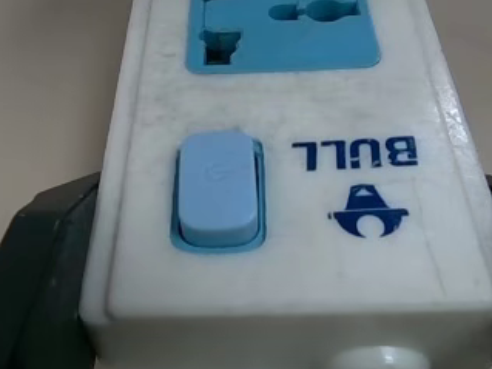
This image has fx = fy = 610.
Question: For a product photo, which of the power strip or the blue switch would need the bigger light tent?
Answer: The power strip

Question: Placing ten identical items end to end, which would make the longer row: ten of the power strip or the blue switch?
Answer: The power strip

Question: If you removed whichever of the power strip or the blue switch is further left in the image, which would remain?
Answer: The power strip

Question: After mirroring the image left-to-right, would the power strip sit to the right or left of the blue switch?
Answer: Left

